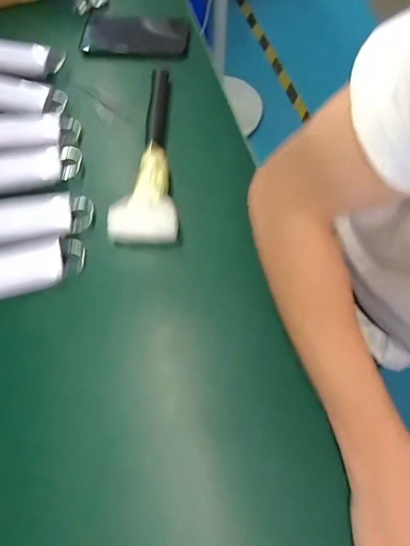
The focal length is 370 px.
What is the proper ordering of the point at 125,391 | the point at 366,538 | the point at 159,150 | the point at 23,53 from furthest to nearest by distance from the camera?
the point at 125,391 > the point at 23,53 > the point at 159,150 > the point at 366,538

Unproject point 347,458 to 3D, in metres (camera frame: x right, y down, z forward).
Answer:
(0.110, 0.139, 0.326)

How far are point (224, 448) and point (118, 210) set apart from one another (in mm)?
524

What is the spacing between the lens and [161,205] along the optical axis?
392 millimetres

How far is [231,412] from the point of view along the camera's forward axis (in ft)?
2.540

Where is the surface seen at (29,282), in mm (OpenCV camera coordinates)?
(-180, 5, 378)

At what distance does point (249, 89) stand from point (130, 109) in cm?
123.9

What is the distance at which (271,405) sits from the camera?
0.781 meters

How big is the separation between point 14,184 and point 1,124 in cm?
8.3

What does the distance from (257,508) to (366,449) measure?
429 millimetres

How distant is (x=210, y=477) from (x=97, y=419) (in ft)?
0.723

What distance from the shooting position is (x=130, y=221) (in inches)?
15.33

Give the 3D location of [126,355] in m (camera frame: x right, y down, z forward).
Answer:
(-0.161, 0.153, 0.778)

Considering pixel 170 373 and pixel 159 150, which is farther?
pixel 170 373

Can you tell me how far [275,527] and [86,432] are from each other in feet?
1.115

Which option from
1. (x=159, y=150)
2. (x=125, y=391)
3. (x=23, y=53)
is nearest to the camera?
(x=159, y=150)

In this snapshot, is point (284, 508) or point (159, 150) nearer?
point (159, 150)

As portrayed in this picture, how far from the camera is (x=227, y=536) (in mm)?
645

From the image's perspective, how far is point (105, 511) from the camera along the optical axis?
633mm

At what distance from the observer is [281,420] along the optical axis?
2.522 ft

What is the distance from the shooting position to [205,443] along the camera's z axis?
0.738 m

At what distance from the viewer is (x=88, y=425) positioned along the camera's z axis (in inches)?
27.95

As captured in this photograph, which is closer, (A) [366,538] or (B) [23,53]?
(A) [366,538]
